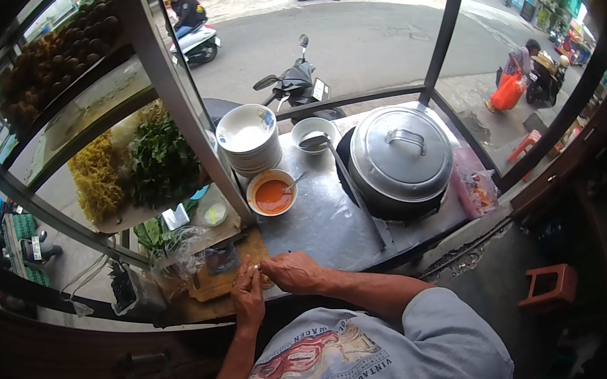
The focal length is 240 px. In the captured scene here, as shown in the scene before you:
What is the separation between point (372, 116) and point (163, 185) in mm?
638

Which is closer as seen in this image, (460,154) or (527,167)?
(527,167)

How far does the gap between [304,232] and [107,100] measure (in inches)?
23.78

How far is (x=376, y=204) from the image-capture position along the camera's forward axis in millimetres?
704

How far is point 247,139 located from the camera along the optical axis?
2.100 ft

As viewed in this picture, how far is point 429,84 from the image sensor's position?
0.790m

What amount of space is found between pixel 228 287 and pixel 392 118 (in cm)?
72.0

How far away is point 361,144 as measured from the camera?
0.704 metres

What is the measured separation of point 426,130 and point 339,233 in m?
0.435

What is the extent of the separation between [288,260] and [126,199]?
396 millimetres

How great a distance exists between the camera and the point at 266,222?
0.735 meters

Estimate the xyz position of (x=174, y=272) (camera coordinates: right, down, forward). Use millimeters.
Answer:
(-392, 254, 610)

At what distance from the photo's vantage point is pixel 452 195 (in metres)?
0.702

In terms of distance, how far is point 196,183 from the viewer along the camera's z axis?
43.2 centimetres

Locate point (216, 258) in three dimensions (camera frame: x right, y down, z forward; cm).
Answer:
(-25.2, 20.0, 63.7)

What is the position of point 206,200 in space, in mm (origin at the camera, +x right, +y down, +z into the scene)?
(-310, 35, 711)

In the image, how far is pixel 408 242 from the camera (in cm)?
66.0

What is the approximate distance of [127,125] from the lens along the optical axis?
0.418m

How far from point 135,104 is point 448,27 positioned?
36.75 inches
